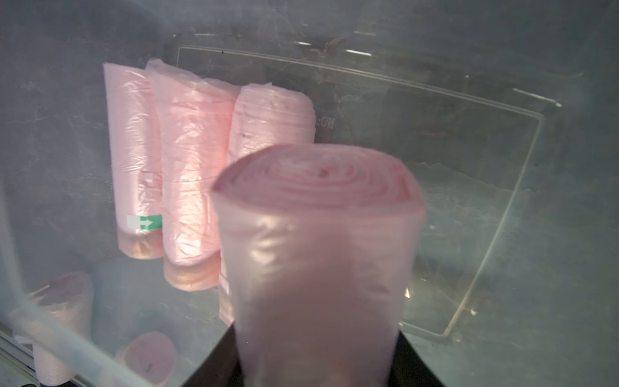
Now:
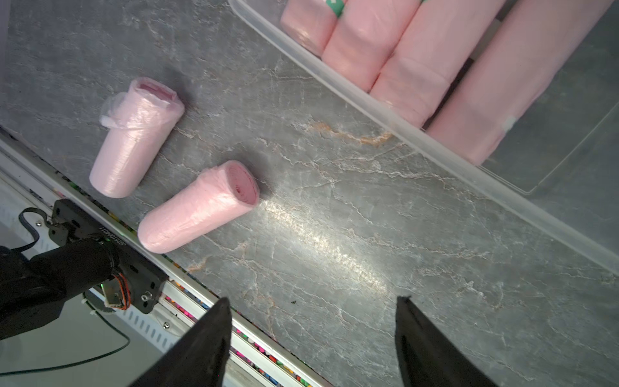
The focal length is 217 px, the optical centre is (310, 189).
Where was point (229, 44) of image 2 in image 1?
[106, 228]
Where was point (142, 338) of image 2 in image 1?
out of view
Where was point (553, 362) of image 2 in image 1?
out of view
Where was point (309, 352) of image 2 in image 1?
out of view
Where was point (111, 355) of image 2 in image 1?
out of view
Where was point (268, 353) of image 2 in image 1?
out of view
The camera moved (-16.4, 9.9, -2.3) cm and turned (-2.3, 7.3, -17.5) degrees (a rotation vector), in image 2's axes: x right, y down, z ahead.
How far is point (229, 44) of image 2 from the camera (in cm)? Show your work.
In image 1: (106, 228)
Lens distortion: small, but non-square pixels can throw off triangulation
Depth ≈ 22.7 cm
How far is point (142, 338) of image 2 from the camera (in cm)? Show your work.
In image 1: out of view, so can't triangulate
Depth ≈ 33.1 cm
